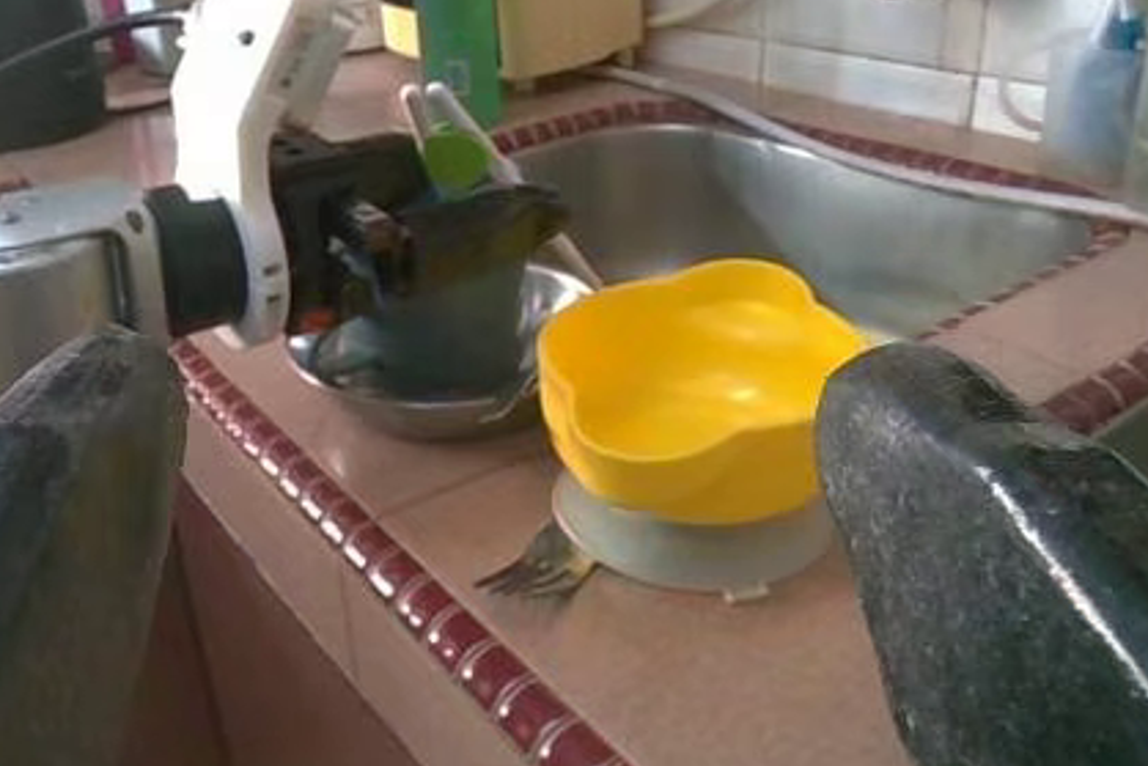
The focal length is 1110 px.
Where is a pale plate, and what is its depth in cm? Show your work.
Position in the image: (685, 539)
Edges: (554, 524), (816, 555)
Apparent size = √((816 − 554)² + (555 − 524)²) = 264 px
True size ≈ 8.7 cm
Depth = focal length × true size ÷ apparent size = 1110 × 8.7 ÷ 264 = 36.6 cm
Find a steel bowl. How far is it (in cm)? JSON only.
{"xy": [438, 385], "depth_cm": 43.7}
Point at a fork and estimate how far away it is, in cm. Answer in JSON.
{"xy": [536, 561], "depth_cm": 37.6}
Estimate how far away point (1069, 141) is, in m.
0.645
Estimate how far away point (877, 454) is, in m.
0.088
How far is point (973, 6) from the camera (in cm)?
74.4
